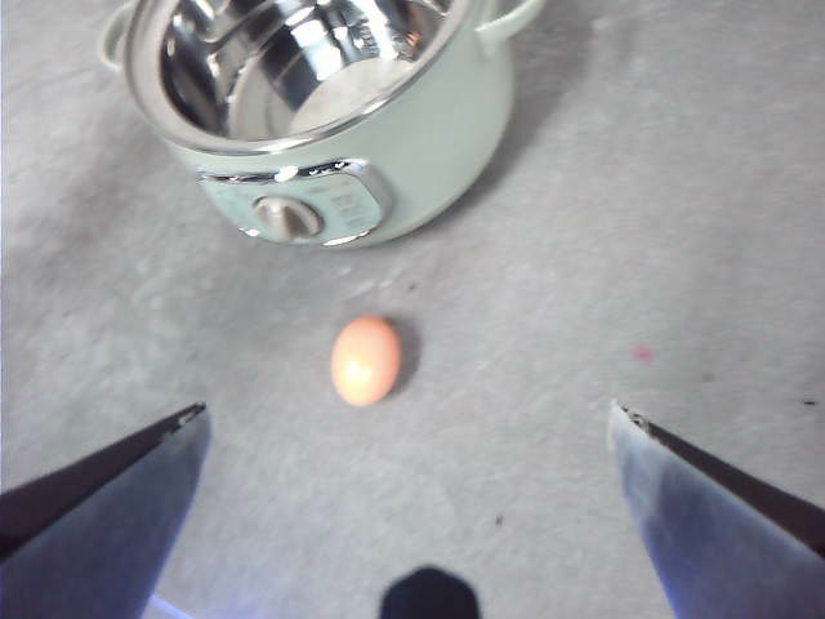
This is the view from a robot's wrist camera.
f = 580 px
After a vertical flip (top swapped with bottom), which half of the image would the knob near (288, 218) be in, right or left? Left.
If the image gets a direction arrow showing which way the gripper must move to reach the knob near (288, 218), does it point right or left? Left.
